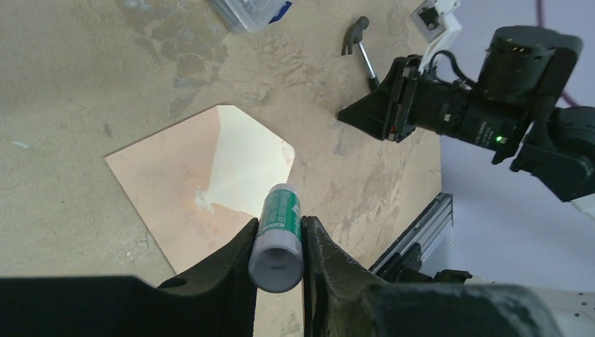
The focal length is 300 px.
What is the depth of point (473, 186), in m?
0.741
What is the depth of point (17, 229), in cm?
21.3
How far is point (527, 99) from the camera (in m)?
0.282
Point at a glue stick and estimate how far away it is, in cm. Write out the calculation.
Location: (276, 263)
Edges: (256, 238), (300, 238)
Apparent span = 300 - 256 = 44 px
Real span ≈ 1.6 cm
Depth = focal length × real span / apparent span = 300 × 1.6 / 44 = 10.9 cm
